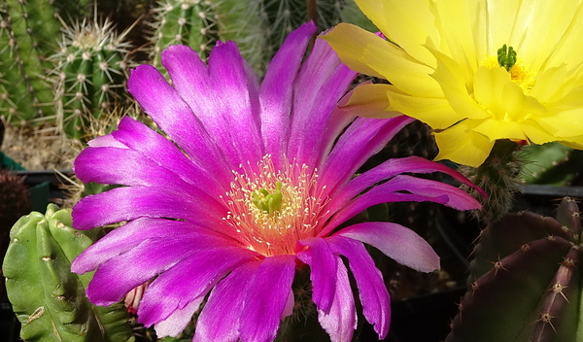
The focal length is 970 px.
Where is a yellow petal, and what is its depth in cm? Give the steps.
Location: (381, 60)
Endpoints: (328, 31), (441, 92)
Size in the image = sqrt((441 - 328)**2 + (92 - 31)**2) = 128 px
Physical size ~ 3.1 cm
Depth = focal length * physical size / size in the image = 970 * 3.1 / 128 = 23.5 cm
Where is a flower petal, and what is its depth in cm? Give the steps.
Location: (145, 208)
Endpoints: (75, 206), (224, 208)
Size in the image = sqrt((224 - 75)**2 + (208 - 206)**2) = 149 px
Physical size ~ 3.7 cm
Depth = focal length * physical size / size in the image = 970 * 3.7 / 149 = 24.1 cm
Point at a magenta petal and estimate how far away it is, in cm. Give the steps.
Location: (145, 233)
Endpoints: (73, 260), (234, 241)
Size in the image = sqrt((234 - 73)**2 + (260 - 241)**2) = 162 px
Physical size ~ 3.9 cm
Depth = focal length * physical size / size in the image = 970 * 3.9 / 162 = 23.4 cm
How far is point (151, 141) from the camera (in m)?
0.252
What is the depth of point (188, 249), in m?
0.225
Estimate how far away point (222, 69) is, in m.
0.262
